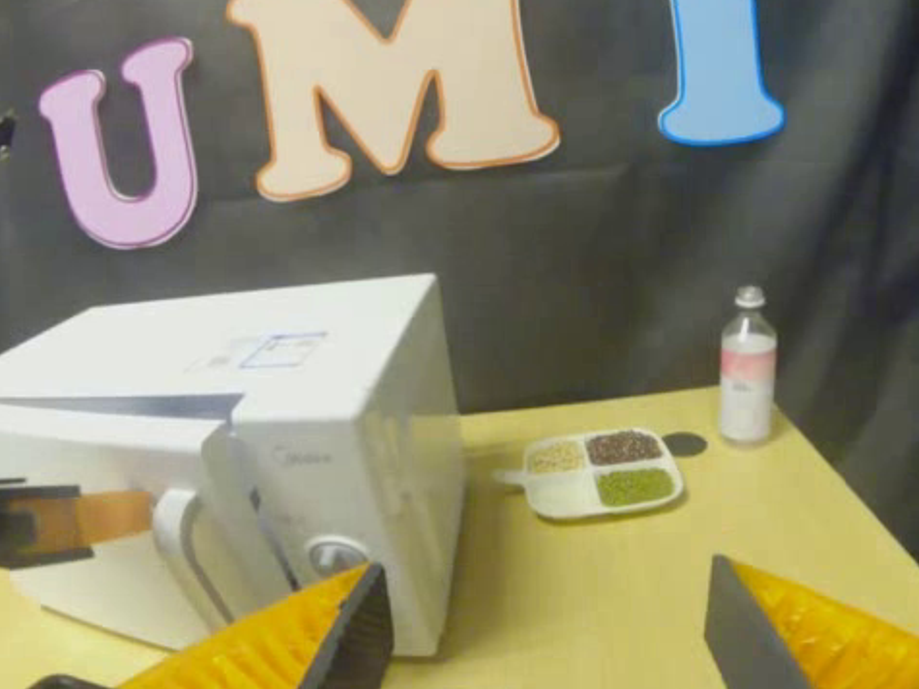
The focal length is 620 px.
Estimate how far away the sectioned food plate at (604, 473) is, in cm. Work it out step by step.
Actual size ≈ 17.0 cm
Opposite edges: (515, 485), (678, 465)
Apparent size = √((678 − 515)² + (485 − 465)²) = 164 px
Depth = focal length × actual size / apparent size = 620 × 17.0 / 164 = 64.3 cm
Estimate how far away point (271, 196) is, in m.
0.702
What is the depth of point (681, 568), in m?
0.474
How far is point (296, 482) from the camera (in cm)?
32.6
